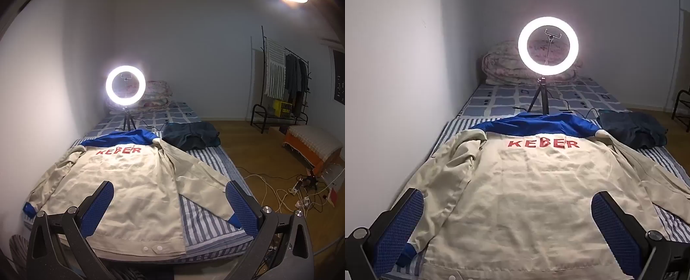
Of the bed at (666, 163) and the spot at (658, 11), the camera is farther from the spot at (658, 11).
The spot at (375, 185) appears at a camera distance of 15 inches.
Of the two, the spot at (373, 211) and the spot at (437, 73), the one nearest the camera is the spot at (373, 211).
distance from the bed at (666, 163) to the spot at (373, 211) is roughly 38 inches
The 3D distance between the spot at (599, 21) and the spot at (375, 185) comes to 85 inches.
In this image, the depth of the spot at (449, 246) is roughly 15 inches.
